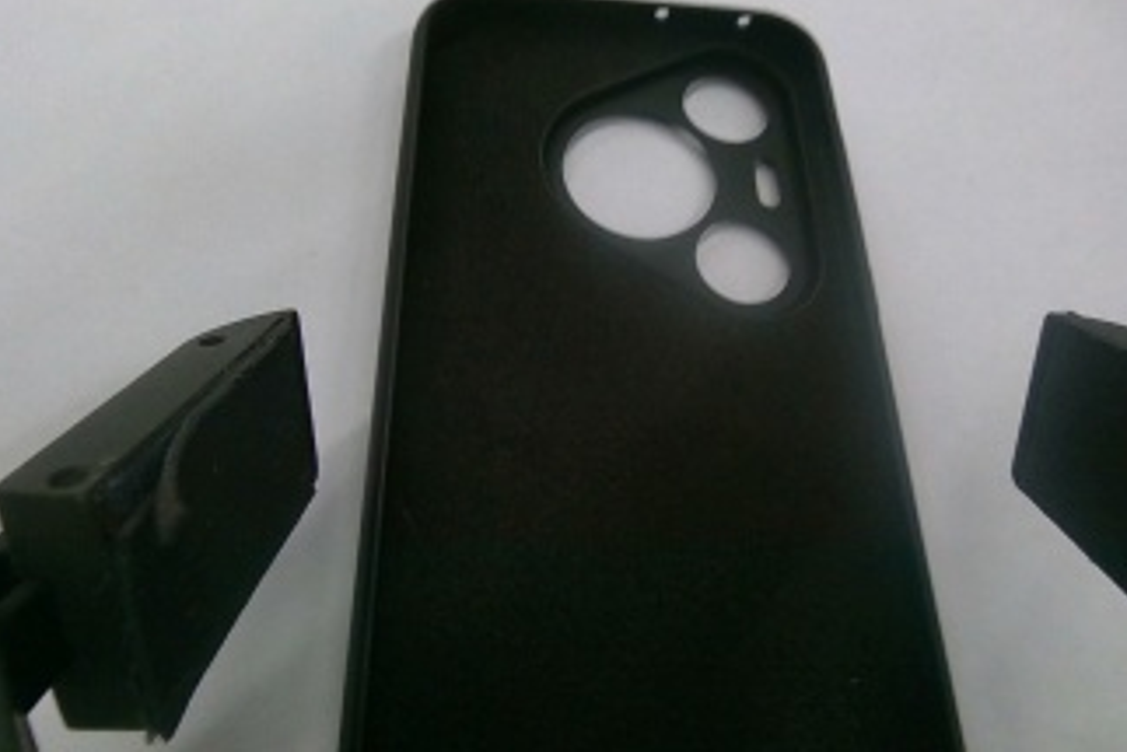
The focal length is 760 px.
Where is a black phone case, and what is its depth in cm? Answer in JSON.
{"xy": [642, 582], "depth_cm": 10.8}
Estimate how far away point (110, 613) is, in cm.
5.9
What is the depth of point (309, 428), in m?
0.09
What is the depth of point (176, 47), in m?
0.14
